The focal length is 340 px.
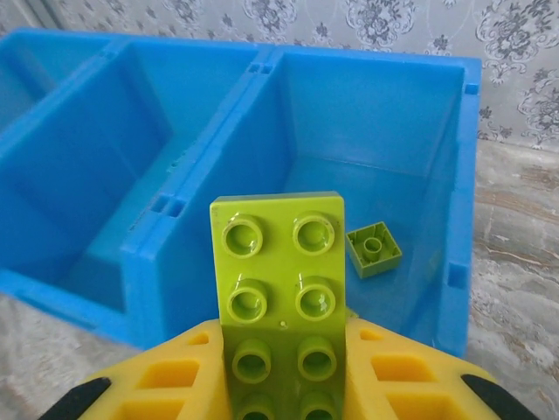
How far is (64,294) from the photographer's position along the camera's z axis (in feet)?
0.748

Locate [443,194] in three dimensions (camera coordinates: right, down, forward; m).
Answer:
(0.094, -0.009, 0.196)

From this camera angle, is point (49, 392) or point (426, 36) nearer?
point (49, 392)

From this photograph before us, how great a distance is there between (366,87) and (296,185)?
0.109 meters

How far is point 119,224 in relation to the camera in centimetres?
32.7

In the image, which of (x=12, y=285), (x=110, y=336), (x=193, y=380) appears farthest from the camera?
(x=12, y=285)

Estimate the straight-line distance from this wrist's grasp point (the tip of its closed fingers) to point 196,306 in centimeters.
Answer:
13.8

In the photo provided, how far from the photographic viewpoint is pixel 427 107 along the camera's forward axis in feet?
0.848

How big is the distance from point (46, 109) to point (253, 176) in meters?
0.169

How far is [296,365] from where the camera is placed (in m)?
0.084

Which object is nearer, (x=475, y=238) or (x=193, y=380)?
(x=193, y=380)

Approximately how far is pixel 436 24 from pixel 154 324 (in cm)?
32.8

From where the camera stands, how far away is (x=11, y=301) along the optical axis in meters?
0.294

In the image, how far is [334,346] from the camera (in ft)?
0.273

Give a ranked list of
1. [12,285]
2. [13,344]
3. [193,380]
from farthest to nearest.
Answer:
[13,344], [12,285], [193,380]

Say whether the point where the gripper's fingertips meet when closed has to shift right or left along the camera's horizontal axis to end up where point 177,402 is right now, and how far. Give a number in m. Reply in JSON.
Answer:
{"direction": "left", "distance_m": 0.018}

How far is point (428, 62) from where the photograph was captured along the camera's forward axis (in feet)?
0.778

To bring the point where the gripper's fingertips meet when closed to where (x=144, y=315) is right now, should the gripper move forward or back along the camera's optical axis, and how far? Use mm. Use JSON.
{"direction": "forward", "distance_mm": 93}

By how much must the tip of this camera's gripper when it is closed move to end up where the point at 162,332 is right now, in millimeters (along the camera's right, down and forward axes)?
(-67, 32, 95)

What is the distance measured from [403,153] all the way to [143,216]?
0.222 metres

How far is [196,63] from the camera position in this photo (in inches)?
12.12

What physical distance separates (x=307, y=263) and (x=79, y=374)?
0.833ft

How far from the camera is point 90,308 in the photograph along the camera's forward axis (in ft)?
0.719

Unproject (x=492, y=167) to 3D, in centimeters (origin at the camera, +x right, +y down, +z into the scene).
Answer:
(19.9, -4.0, 31.8)

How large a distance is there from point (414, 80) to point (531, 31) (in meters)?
0.120

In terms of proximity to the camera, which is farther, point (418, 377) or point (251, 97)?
point (251, 97)

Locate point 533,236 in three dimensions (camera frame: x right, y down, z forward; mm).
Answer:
(203, 21, 271)
